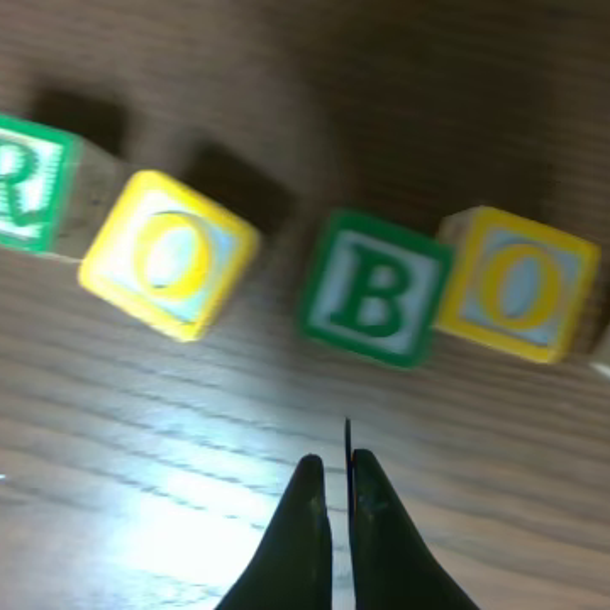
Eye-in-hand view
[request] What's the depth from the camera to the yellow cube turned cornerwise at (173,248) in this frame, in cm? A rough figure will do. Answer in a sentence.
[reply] Looking through the camera, the yellow cube turned cornerwise at (173,248) is about 12 cm away.
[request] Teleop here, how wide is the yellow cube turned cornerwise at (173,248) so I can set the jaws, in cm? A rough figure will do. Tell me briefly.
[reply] The yellow cube turned cornerwise at (173,248) measures 3 cm across.
